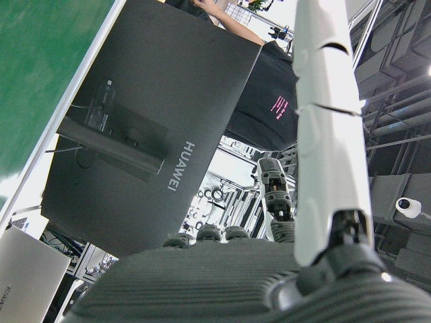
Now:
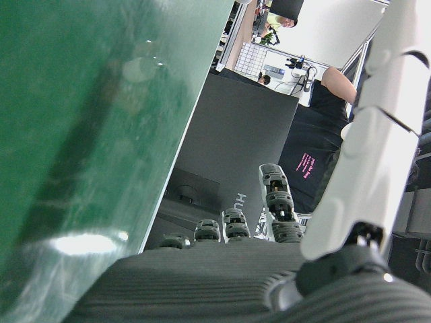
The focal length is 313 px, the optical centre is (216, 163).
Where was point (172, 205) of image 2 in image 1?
[111, 144]
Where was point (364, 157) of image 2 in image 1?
moved
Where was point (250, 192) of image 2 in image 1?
[199, 142]
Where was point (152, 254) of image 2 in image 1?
on the gripper
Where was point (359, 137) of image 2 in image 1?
moved
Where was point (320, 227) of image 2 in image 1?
moved
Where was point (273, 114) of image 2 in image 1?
[231, 60]
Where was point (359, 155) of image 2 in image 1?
moved
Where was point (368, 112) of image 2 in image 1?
moved
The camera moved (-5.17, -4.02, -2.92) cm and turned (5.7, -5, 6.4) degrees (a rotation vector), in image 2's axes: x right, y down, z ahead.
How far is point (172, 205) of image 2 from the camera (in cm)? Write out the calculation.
In image 1: (111, 144)
Lens distortion: small
With the camera's turn undone = (111, 144) rotated by (-5.7, 5, -6.4) degrees = (141, 185)
Parallax in x = 141 - 172 = -31 px
Pixels from centre = 141 - 216 = -75 px
Depth = (focal length × move right - pixels from centre × move ahead) / parallax = (313 × (-5.17) - (-75) × (-2.92)) / (-31) = (-1618.21 - 219) / (-31) = -1837.21 / (-31) = 59.3 cm
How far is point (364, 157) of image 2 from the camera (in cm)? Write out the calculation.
In image 1: it moved, so can't triangulate
Depth ≈ 7.3 cm
